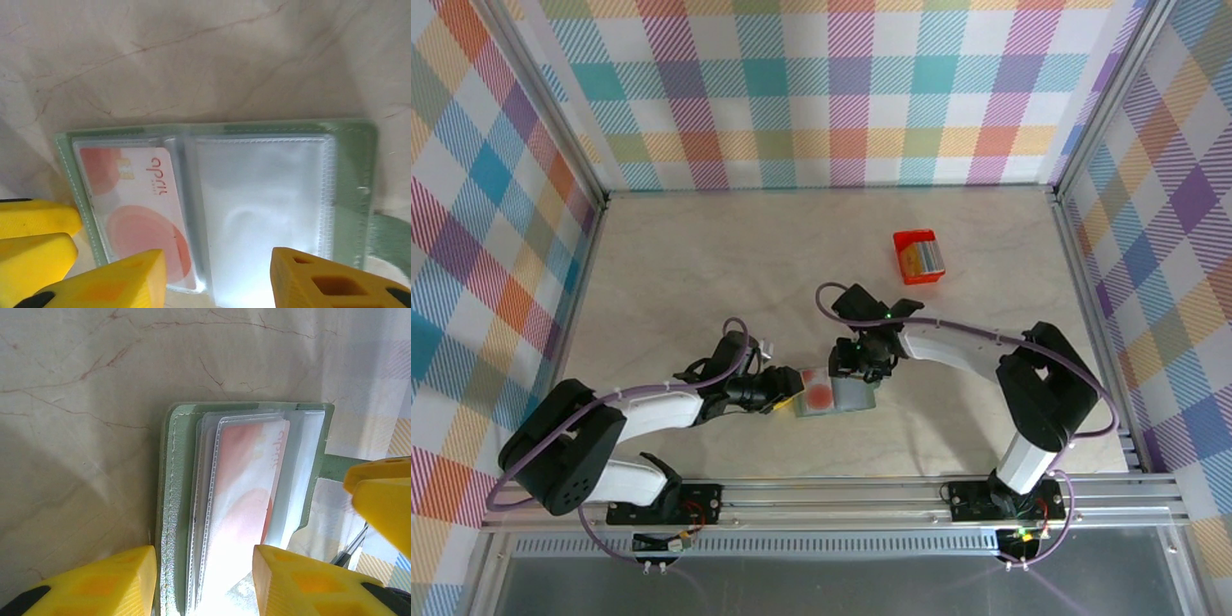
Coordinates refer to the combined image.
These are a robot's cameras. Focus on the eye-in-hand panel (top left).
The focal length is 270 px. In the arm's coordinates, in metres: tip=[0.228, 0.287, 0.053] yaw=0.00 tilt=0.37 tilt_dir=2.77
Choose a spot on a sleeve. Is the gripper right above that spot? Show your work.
Sleeve: pixel (264, 216)
Where the gripper would land: (241, 216)
Gap right in the image ~ 0.010 m
Gap up in the image ~ 0.002 m
Image right, in the arm's axes = (cos(yaw), sin(yaw)) = (cos(0.00), sin(0.00)) = (1.000, 0.000)
Image up, in the arm's axes = (-sin(yaw), cos(yaw)) = (0.000, 1.000)
Move = gap right * image right + gap up * image up = 0.010 * (1.000, 0.000) + 0.002 * (0.000, 1.000) = (0.010, 0.002) m
Goal = tip + move = (0.228, 0.287) + (0.010, 0.002) = (0.238, 0.289) m
Length of the move = sqrt(0.010**2 + 0.002**2) = 0.010 m
Lined up (within 0.02 m)? 0.010 < 0.02, so yes
